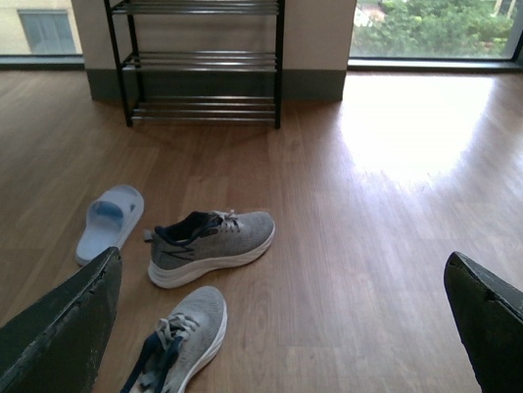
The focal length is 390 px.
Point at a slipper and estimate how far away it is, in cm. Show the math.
Location: (116, 213)
Edges: (87, 213), (126, 239)
Size in the image = sqrt((126 - 87)^2 + (239 - 213)^2) = 47 px
True size: about 9.8 cm
Distance = focal length * true size / size in the image = 390 * 9.8 / 47 = 81.3 cm
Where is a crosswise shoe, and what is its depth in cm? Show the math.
Location: (207, 242)
Edges: (151, 260), (272, 220)
Size in the image = sqrt((272 - 151)^2 + (260 - 220)^2) = 127 px
True size: about 24.3 cm
Distance = focal length * true size / size in the image = 390 * 24.3 / 127 = 74.6 cm
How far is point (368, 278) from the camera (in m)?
0.718
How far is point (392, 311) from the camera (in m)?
0.660
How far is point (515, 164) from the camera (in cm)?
103.9
